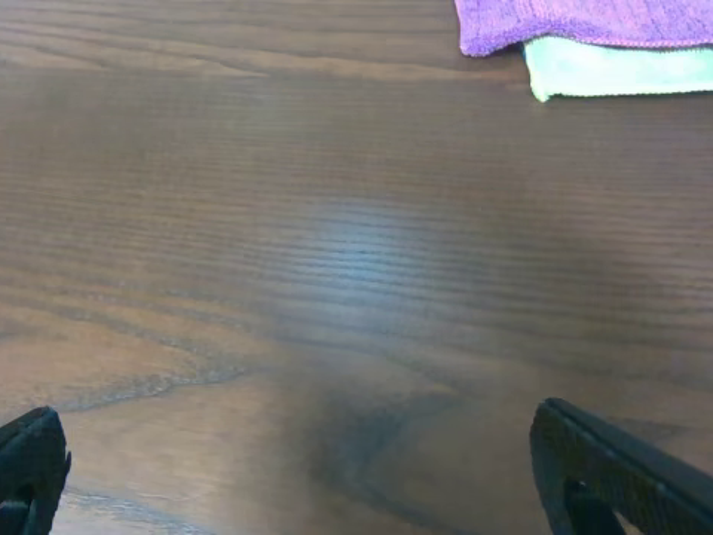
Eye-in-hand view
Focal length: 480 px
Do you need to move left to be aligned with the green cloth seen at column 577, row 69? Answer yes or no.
No

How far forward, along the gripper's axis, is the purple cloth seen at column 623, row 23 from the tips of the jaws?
Approximately 20.5 cm.

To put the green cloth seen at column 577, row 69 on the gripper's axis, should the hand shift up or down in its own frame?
It's up in the gripper's frame.

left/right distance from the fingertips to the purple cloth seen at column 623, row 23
Maybe 17.2 cm right.

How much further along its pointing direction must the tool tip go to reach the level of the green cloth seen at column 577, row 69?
20.8 cm from the fingertips.

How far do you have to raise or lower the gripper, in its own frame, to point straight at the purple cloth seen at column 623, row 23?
Move 8.3 cm up.

